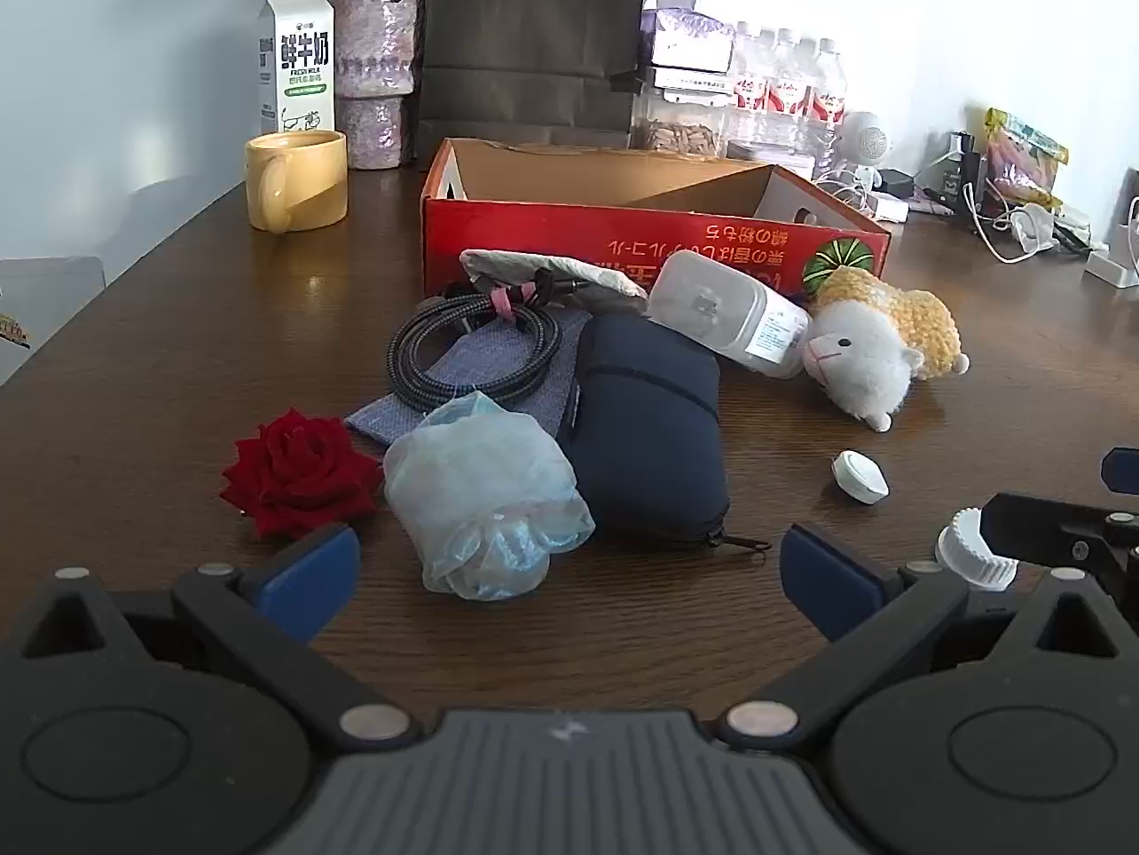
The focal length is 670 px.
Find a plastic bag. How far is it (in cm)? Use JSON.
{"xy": [483, 495], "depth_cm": 20.5}
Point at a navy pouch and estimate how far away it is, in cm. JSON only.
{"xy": [641, 439], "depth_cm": 26.0}
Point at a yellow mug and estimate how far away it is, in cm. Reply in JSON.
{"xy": [296, 175], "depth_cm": 51.4}
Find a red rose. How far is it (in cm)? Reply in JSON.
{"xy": [301, 476], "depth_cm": 22.5}
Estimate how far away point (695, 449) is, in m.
0.27
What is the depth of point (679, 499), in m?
0.24
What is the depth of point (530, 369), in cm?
30.9
